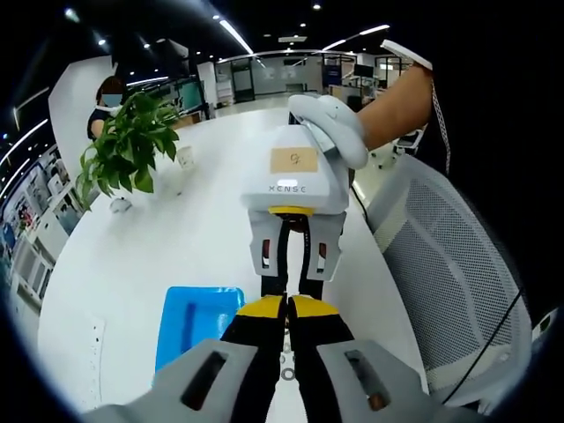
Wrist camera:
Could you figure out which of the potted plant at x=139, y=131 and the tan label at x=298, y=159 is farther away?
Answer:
the potted plant
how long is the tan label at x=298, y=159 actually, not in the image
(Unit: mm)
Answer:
approximately 25 mm
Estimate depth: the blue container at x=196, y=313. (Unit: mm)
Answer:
approximately 241 mm
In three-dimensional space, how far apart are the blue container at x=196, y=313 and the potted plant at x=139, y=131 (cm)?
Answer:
approximately 44.3 cm
